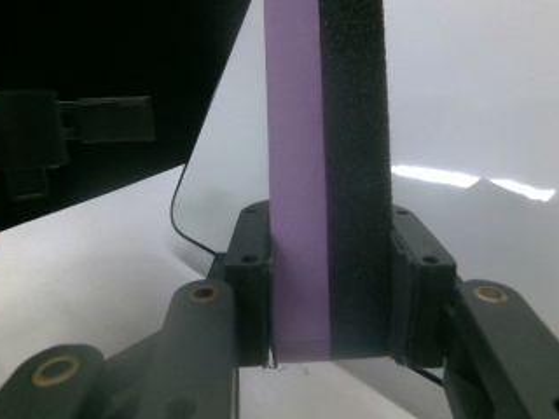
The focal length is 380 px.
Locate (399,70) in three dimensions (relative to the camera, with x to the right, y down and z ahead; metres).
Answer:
(0.073, -0.084, 0.228)

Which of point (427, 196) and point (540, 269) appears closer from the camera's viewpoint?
point (540, 269)

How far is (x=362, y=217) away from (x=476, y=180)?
0.124 meters

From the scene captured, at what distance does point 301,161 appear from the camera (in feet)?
0.286

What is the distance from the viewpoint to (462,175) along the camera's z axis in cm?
18.8

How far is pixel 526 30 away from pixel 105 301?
330mm

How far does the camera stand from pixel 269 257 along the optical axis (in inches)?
3.29

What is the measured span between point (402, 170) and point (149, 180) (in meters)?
0.407

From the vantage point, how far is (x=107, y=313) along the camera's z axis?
29.0 cm

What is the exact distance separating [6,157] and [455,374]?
131mm

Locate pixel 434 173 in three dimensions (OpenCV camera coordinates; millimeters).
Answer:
(81, -19, 197)

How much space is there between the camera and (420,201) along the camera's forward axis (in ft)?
0.648

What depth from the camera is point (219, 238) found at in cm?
29.4

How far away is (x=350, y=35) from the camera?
0.286ft

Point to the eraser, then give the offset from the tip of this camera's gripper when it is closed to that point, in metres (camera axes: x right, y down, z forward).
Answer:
(296, 131), offset (-0.008, -0.026, -0.024)

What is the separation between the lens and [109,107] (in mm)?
203

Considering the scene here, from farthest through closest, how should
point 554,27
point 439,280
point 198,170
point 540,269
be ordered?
point 198,170 → point 554,27 → point 540,269 → point 439,280
